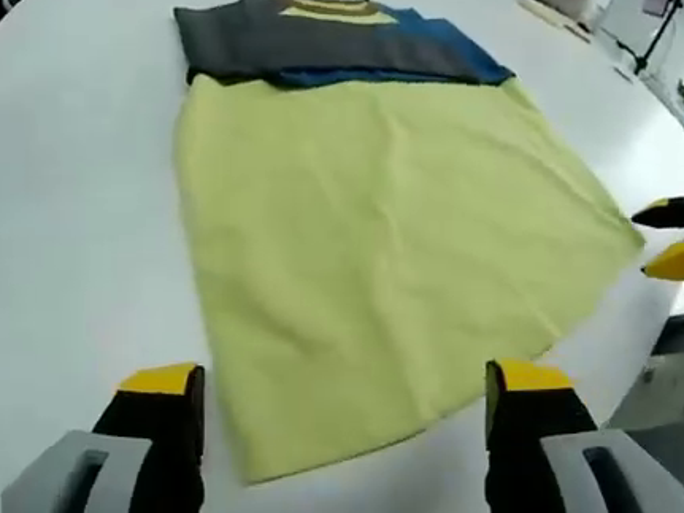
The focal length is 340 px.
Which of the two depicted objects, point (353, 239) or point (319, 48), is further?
point (319, 48)

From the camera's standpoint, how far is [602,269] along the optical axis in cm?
20.8

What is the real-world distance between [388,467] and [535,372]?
0.071 m

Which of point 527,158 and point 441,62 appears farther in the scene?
point 441,62

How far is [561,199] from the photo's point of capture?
23.5 cm

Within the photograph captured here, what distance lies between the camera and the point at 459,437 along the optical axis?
13.3 centimetres

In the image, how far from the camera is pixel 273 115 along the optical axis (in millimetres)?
201

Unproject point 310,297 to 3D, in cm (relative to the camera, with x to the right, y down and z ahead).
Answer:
(-1.4, 1.9, 15.1)

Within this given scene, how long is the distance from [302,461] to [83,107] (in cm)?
25.6

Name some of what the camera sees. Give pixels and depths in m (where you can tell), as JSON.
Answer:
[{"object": "white table", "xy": [23, 170]}, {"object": "yellow cloth template", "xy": [372, 218], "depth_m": 0.179}, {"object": "folded garment", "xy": [330, 42], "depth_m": 0.260}]

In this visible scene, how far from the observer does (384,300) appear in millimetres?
158

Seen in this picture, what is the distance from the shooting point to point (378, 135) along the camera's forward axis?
0.213 metres

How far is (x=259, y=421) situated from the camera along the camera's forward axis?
120 mm

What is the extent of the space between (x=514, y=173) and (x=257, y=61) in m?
0.217

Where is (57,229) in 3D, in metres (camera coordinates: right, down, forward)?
(-0.150, -0.009, 0.131)

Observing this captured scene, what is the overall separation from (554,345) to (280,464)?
160 millimetres

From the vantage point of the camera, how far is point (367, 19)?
315 mm
